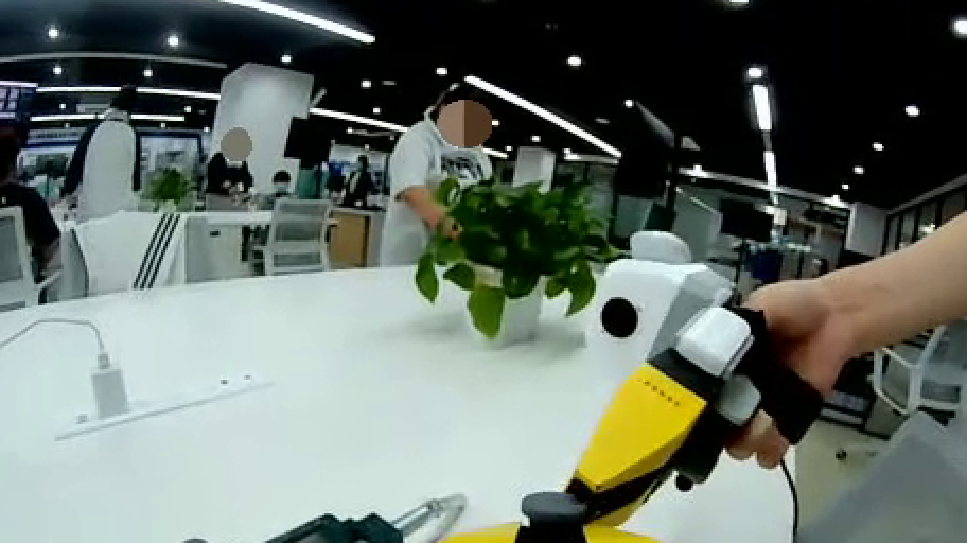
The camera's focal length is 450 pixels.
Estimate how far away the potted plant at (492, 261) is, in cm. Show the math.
Actual size ≈ 27.9 cm
Opposite edges: (423, 258), (591, 266)
Size in the image = √((591 - 423)² + (266 - 258)²) = 168 px
Depth = focal length × actual size / size in the image = 450 × 27.9 / 168 = 74.7 cm
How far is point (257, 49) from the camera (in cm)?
361.5
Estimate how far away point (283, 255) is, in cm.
270.3
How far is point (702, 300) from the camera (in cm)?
21.3
